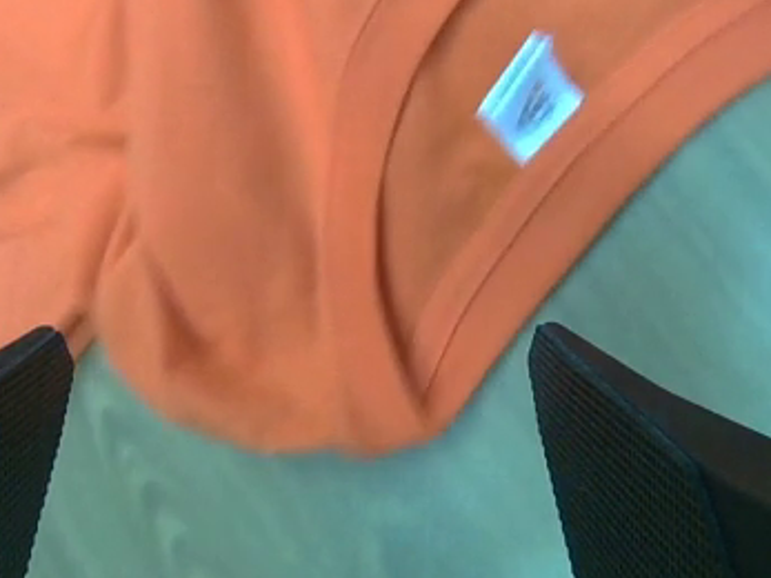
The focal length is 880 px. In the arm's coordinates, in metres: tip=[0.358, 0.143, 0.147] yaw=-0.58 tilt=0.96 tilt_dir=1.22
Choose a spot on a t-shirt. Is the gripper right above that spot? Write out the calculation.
T-shirt: at (318, 5)
Spot straight below the gripper: (444, 315)
Offset right in the picture ≈ -0.038 m
Offset up in the picture ≈ 0.100 m
Picture right, in the arm's axes = (cos(yaw), sin(yaw)) = (cos(-0.58), sin(-0.58)) = (0.836, -0.548)
Picture up, in the arm's axes = (-sin(yaw), cos(yaw)) = (0.548, 0.836)
Move = offset right * picture right + offset up * picture up = -0.038 * (0.836, -0.548) + 0.100 * (0.548, 0.836) = (0.023, 0.104) m
Target = tip + move = (0.358, 0.143) + (0.023, 0.104) = (0.381, 0.247) m
Length of the move = sqrt(0.023^2 + 0.104^2) = 0.107 m
Lined up (within 0.02 m)? 0.107 >= 0.02, so no
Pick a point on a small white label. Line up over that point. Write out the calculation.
Small white label: at (532, 103)
Spot straight below the gripper: (444, 315)
Offset right in the picture ≈ 0.029 m
Offset up in the picture ≈ 0.062 m
Picture right, in the arm's axes = (cos(yaw), sin(yaw)) = (cos(-0.58), sin(-0.58)) = (0.836, -0.548)
Picture up, in the arm's axes = (-sin(yaw), cos(yaw)) = (0.548, 0.836)
Move = offset right * picture right + offset up * picture up = 0.029 * (0.836, -0.548) + 0.062 * (0.548, 0.836) = (0.058, 0.036) m
Target = tip + move = (0.358, 0.143) + (0.058, 0.036) = (0.416, 0.179) m
Length of the move = sqrt(0.058^2 + 0.036^2) = 0.068 m
Lined up already (within 0.02 m)? 0.068 >= 0.02, so no
